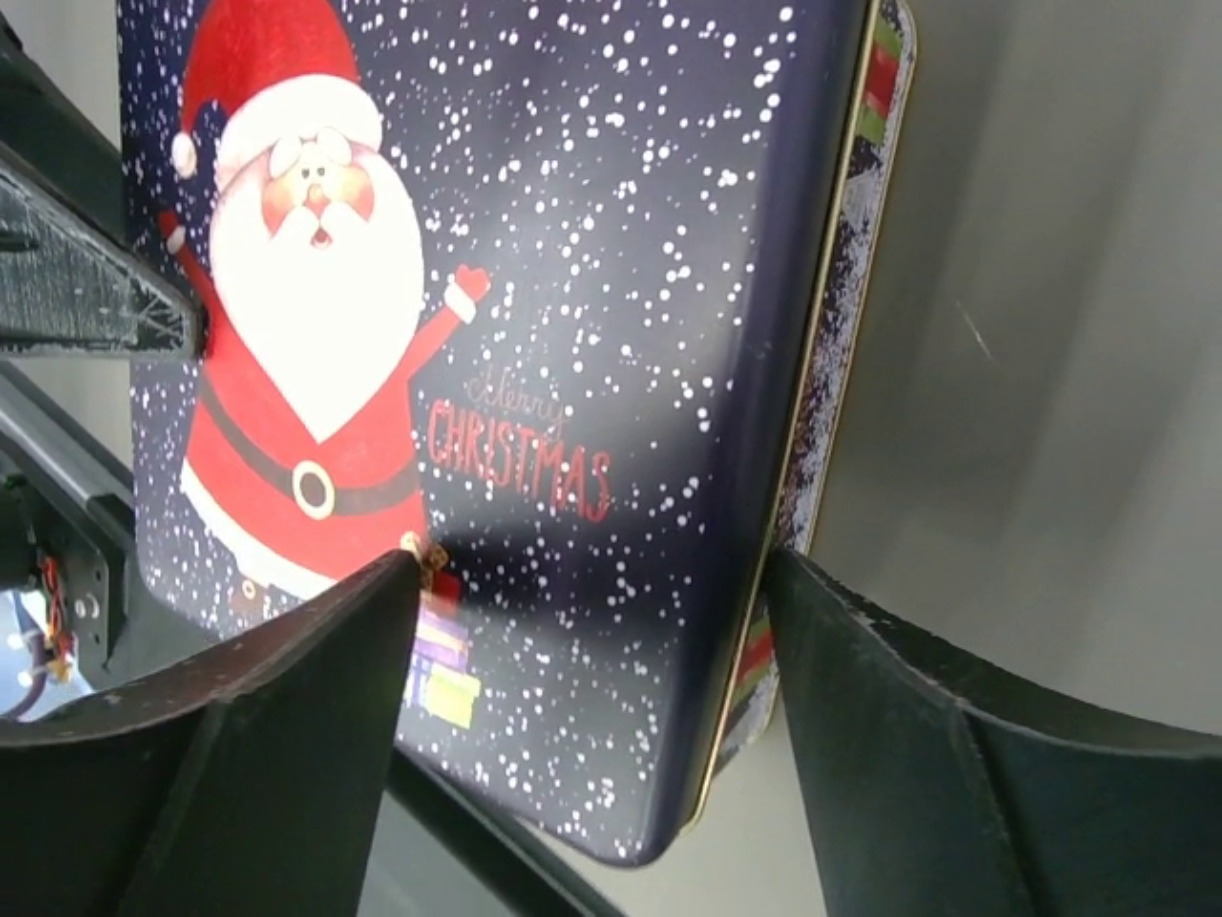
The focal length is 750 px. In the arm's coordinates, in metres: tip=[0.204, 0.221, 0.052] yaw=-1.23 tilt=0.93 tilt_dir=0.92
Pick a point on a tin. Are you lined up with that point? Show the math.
Tin: at (573, 230)
Going straight down, the gripper lands at: (599, 559)
Offset right in the picture ≈ 0.011 m, after correcting for the viewing angle (in raw pixels, the point is left of the landing spot)
Offset up in the picture ≈ 0.059 m
Picture right, in the arm's axes = (cos(yaw), sin(yaw)) = (cos(-1.23), sin(-1.23)) = (0.334, -0.942)
Picture up, in the arm's axes = (-sin(yaw), cos(yaw)) = (0.942, 0.334)
Move = offset right × picture right + offset up × picture up = 0.011 × (0.334, -0.942) + 0.059 × (0.942, 0.334) = (0.059, 0.009) m
New position = tip + move = (0.204, 0.221) + (0.059, 0.009) = (0.263, 0.230) m
Distance to move = √(0.059² + 0.009²) = 0.060 m
Lined up (within 0.02 m)? 0.060 ≥ 0.02, so no
